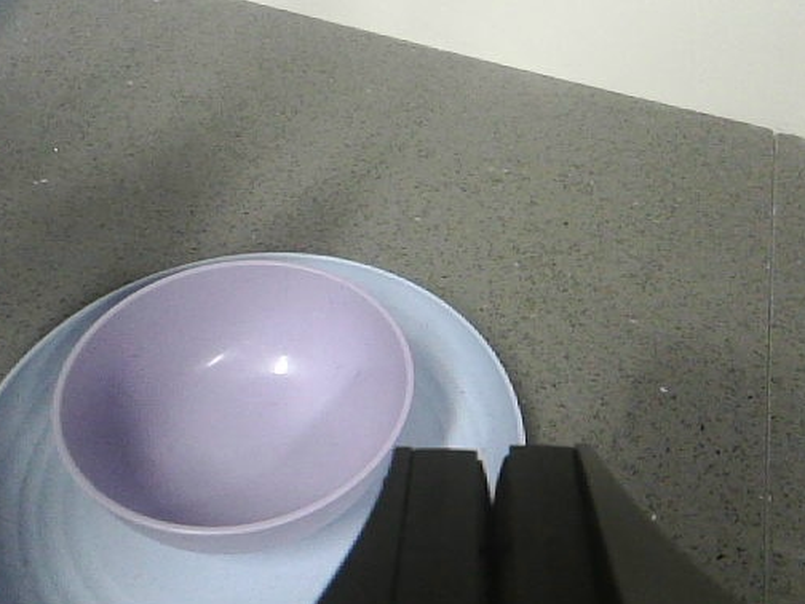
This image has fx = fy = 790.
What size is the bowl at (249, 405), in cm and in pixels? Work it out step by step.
Actual span ~ 12.8 cm
Edges: (53, 405), (408, 405)
Span in pixels = 408 - 53 = 355 px
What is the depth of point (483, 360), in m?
0.374
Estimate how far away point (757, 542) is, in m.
0.354
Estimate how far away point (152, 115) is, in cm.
53.2
